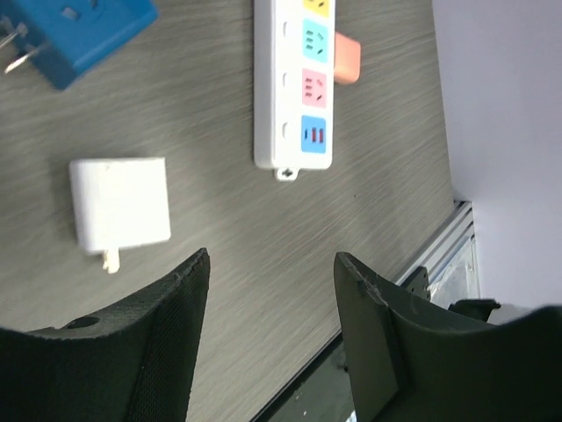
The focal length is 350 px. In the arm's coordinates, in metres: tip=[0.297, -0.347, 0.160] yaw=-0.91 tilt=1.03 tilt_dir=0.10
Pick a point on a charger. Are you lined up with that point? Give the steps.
Charger: pixel (119, 195)
Where the gripper would land if it went straight down: (165, 231)
Gap right in the picture ≈ -0.029 m
Gap up in the picture ≈ 0.024 m
Picture right, in the arm's axes = (cos(yaw), sin(yaw)) = (cos(-0.91), sin(-0.91)) = (0.614, -0.790)
Picture up, in the arm's axes = (-sin(yaw), cos(yaw)) = (0.790, 0.614)
Move = gap right × picture right + gap up × picture up = -0.029 × (0.614, -0.790) + 0.024 × (0.790, 0.614) = (0.001, 0.038) m
New position = tip + move = (0.297, -0.347) + (0.001, 0.038) = (0.298, -0.309) m
Length of the move = √(0.001² + 0.038²) = 0.038 m
Lined up (within 0.02 m)? 0.038 ≥ 0.02, so no
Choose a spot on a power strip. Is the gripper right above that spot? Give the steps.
Power strip: pixel (293, 30)
Where the gripper would land if it went straight down: (165, 231)
Gap right in the picture ≈ 0.113 m
Gap up in the picture ≈ 0.164 m
Picture right, in the arm's axes = (cos(yaw), sin(yaw)) = (cos(-0.91), sin(-0.91)) = (0.614, -0.790)
Picture up, in the arm's axes = (-sin(yaw), cos(yaw)) = (0.790, 0.614)
Move = gap right × picture right + gap up × picture up = 0.113 × (0.614, -0.790) + 0.164 × (0.790, 0.614) = (0.199, 0.011) m
New position = tip + move = (0.297, -0.347) + (0.199, 0.011) = (0.496, -0.336) m
Length of the move = √(0.199² + 0.011²) = 0.199 m
Lined up (within 0.02 m)? 0.199 ≥ 0.02, so no
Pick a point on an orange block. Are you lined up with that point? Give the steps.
Orange block: pixel (348, 48)
Where the gripper would land if it went straight down: (165, 231)
Gap right in the picture ≈ 0.190 m
Gap up in the picture ≈ 0.170 m
Picture right, in the arm's axes = (cos(yaw), sin(yaw)) = (cos(-0.91), sin(-0.91)) = (0.614, -0.790)
Picture up, in the arm's axes = (-sin(yaw), cos(yaw)) = (0.790, 0.614)
Move = gap right × picture right + gap up × picture up = 0.190 × (0.614, -0.790) + 0.170 × (0.790, 0.614) = (0.251, -0.046) m
New position = tip + move = (0.297, -0.347) + (0.251, -0.046) = (0.548, -0.393) m
Length of the move = √(0.251² + (-0.046)²) = 0.255 m
Lined up (within 0.02 m)? 0.255 ≥ 0.02, so no
